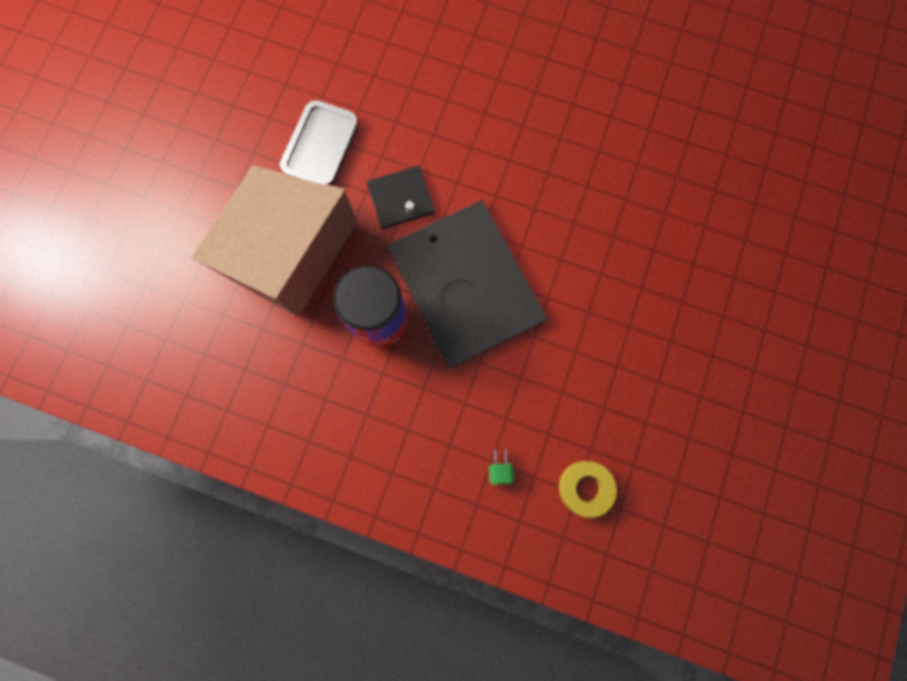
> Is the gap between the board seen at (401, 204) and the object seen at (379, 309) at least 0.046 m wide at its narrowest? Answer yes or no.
yes
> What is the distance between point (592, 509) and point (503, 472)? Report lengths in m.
approximately 0.112 m
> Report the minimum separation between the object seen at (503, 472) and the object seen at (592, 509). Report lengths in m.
approximately 0.056 m
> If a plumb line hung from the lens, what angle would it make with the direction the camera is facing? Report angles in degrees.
approximately 11°
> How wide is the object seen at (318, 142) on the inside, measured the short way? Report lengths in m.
approximately 0.059 m
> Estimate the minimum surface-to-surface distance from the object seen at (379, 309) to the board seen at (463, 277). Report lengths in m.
approximately 0.013 m
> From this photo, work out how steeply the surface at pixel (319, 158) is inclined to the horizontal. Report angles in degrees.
approximately 0°
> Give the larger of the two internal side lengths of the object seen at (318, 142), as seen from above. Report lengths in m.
approximately 0.098 m
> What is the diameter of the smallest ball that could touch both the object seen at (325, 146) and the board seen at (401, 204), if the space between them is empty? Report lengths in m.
approximately 0.041 m
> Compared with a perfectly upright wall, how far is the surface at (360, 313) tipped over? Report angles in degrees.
approximately 90°
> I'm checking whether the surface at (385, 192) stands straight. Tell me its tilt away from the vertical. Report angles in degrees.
approximately 90°
